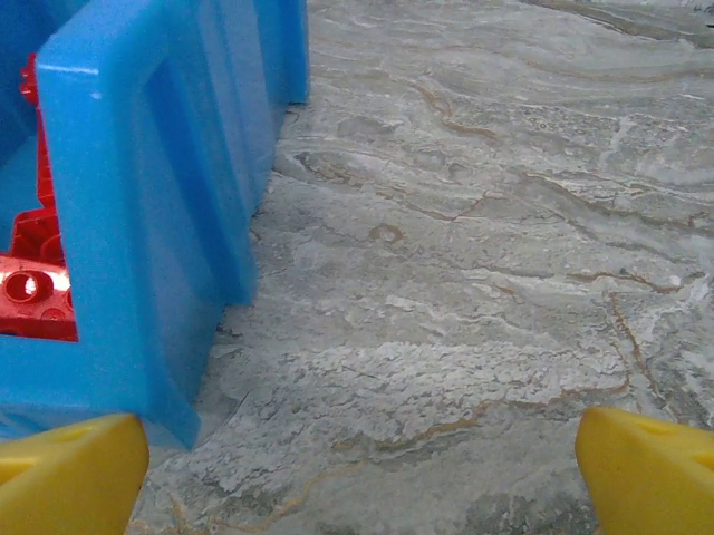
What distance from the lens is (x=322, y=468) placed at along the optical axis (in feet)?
0.446

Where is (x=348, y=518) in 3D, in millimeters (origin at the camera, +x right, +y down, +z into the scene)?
(-3, 74, 128)

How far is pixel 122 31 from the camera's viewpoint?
7.4 centimetres

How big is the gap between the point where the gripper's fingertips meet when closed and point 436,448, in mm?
57

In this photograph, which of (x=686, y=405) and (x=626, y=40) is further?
(x=626, y=40)

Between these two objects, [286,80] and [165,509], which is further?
[286,80]

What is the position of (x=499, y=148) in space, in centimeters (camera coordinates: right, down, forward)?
(7.5, -6.4, 23.2)

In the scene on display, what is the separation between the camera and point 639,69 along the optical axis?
28.5 centimetres

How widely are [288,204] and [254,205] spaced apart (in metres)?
0.017

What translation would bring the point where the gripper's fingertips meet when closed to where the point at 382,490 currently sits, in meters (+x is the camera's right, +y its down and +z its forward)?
(0.006, 0.033, 0.039)

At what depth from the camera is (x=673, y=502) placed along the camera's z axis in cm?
6.7

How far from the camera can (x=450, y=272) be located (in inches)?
7.19

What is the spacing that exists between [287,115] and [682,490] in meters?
0.235

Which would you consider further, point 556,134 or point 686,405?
point 556,134

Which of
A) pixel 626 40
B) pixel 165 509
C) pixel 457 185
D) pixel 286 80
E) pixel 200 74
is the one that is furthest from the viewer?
pixel 626 40

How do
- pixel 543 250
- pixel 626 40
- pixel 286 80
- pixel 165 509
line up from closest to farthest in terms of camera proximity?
pixel 165 509
pixel 543 250
pixel 286 80
pixel 626 40

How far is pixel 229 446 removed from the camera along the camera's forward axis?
139mm

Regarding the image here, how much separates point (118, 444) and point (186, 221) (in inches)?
2.38

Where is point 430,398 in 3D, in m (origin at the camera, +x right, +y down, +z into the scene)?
(0.025, 0.045, 0.150)

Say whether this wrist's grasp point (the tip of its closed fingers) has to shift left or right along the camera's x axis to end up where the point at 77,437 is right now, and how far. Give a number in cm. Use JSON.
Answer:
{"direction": "left", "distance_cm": 5.2}

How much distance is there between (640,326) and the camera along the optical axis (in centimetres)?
16.8

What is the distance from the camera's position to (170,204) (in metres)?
0.109

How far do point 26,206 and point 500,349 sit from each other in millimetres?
216

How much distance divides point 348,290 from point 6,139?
18.7cm

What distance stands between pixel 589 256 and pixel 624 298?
0.074 feet

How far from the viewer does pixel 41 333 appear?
127 mm

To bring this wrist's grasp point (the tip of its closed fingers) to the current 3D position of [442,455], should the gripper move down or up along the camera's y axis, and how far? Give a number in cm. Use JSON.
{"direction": "down", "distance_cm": 2.5}
